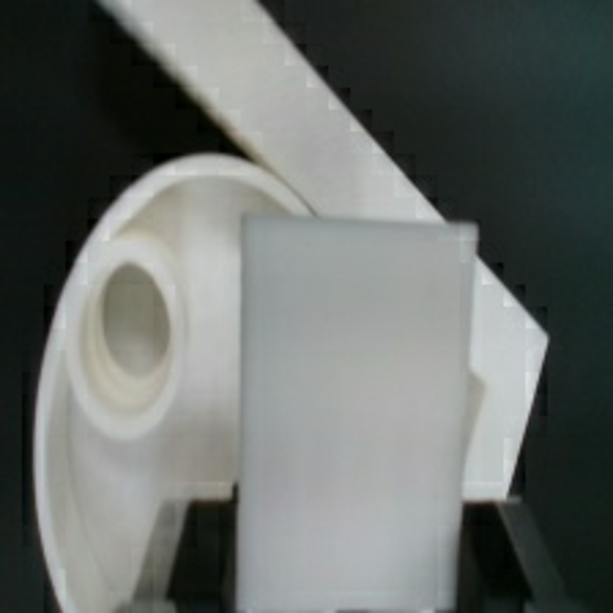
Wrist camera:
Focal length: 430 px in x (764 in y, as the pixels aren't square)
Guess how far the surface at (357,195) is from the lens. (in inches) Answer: ~5.3 inches
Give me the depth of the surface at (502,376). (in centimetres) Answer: ~15.5 centimetres
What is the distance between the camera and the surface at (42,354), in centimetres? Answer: ~14.5 centimetres
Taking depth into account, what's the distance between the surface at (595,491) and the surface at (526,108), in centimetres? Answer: ~11.1 centimetres
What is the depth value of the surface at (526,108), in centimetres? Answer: ~18.2 centimetres
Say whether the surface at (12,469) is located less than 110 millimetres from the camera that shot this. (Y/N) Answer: N
